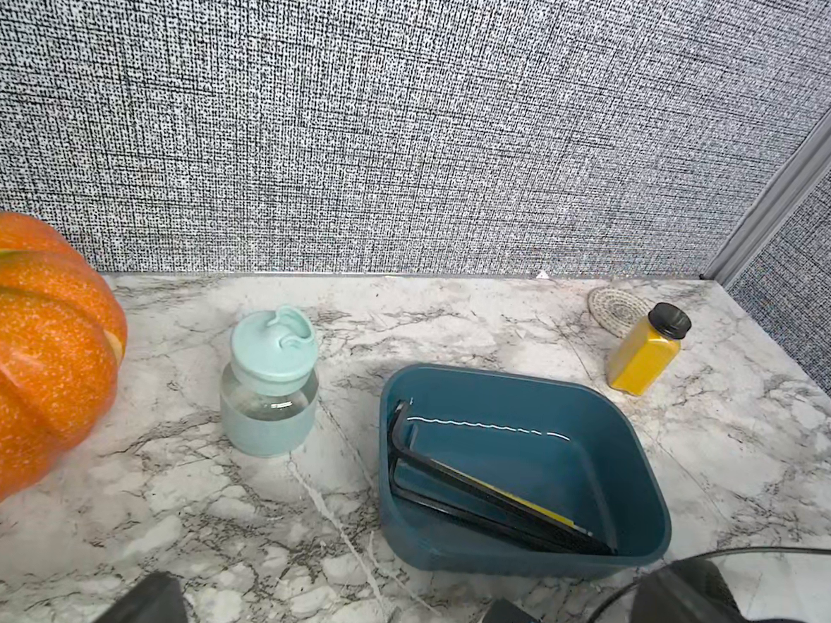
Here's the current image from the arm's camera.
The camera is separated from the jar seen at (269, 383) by 34.7 centimetres.
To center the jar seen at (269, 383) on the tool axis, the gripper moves 9.3 centimetres left and 10.5 centimetres down.
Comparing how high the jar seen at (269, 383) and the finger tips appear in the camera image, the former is higher.
